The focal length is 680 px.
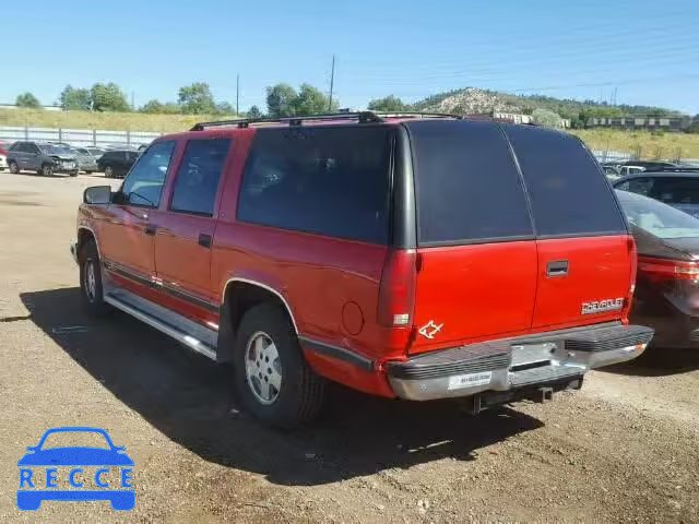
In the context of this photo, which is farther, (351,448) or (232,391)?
(232,391)

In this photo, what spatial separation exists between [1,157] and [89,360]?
3415 centimetres

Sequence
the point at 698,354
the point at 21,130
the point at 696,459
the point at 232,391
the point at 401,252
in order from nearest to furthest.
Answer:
the point at 401,252
the point at 696,459
the point at 232,391
the point at 698,354
the point at 21,130

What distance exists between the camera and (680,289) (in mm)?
5551

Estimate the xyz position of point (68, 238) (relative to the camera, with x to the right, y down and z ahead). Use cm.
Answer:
(-530, -44, 1287)

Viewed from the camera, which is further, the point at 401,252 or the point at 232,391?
the point at 232,391

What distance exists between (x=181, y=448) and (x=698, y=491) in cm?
299

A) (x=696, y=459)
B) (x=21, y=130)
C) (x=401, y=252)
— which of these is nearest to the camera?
(x=401, y=252)

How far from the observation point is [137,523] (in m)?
3.33

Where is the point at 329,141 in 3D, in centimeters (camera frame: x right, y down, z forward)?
(-12, -72, 405)

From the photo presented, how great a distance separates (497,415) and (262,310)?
1.86 metres

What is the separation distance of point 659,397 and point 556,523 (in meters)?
2.41

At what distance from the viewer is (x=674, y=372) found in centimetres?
605

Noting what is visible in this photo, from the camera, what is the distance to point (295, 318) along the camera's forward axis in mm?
4016

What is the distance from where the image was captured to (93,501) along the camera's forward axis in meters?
3.53

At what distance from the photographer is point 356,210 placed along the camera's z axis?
3.72 m

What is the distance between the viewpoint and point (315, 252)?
3.87 metres

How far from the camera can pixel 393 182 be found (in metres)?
3.54

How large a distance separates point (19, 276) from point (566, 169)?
25.1ft

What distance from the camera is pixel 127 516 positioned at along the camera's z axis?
3385 mm

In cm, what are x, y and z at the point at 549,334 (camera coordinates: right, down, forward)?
(120, 43, 407)

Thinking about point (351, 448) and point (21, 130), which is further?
point (21, 130)

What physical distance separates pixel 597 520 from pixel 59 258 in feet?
31.1
